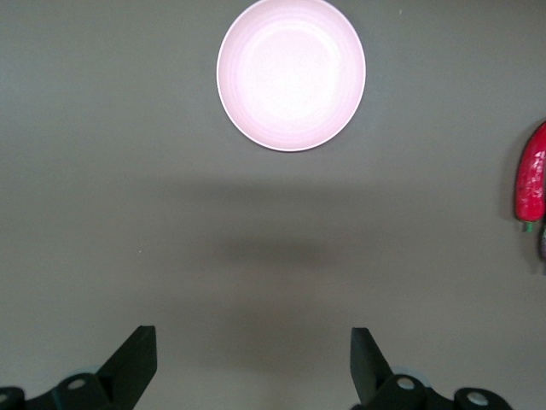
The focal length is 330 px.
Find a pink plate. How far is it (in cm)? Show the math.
Position in the image: (291, 73)
Edges: (217, 76), (365, 76)
Size in the image = 365 - 217 = 148 px
Actual size ≈ 19.9 cm
Distance = focal length * actual size / size in the image = 330 * 19.9 / 148 = 44.4 cm
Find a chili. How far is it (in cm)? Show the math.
Position in the image: (530, 179)
Edges: (530, 137), (530, 221)
Size in the image = 221 - 137 = 84 px
Actual size ≈ 11.9 cm
Distance = focal length * actual size / size in the image = 330 * 11.9 / 84 = 46.8 cm
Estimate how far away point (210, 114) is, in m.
0.475
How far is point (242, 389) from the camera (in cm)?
57.2
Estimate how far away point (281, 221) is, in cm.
50.6
